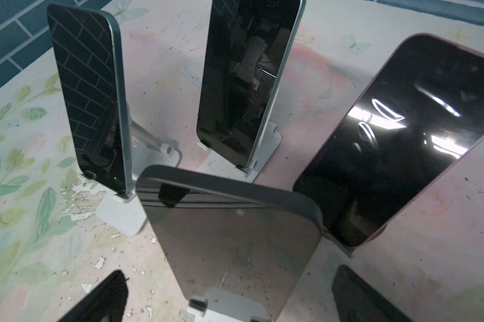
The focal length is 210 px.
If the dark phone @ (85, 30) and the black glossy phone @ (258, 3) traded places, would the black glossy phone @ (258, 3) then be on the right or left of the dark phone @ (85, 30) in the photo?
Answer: left
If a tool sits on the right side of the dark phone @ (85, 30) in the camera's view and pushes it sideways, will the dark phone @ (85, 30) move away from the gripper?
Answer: yes
